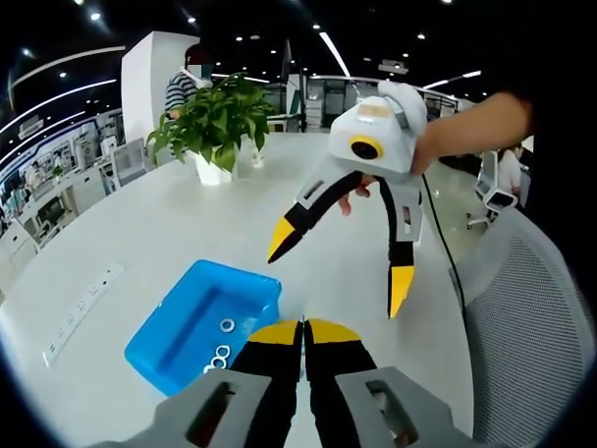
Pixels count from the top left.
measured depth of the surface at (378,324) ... 0.2 m
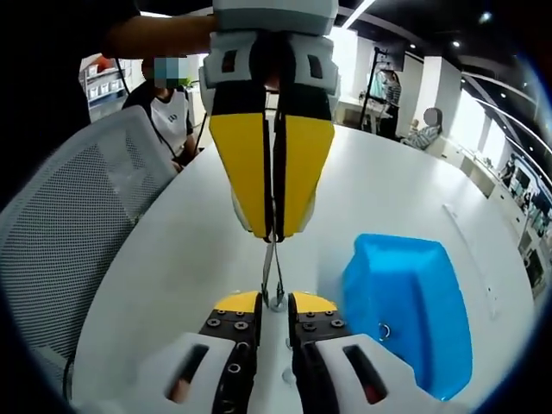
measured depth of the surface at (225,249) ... 0.2 m
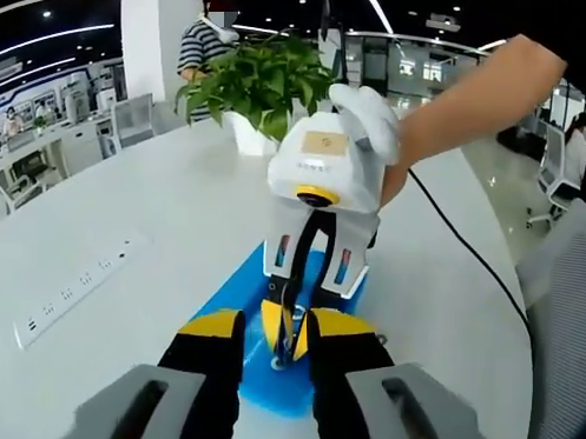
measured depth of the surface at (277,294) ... 0.2 m
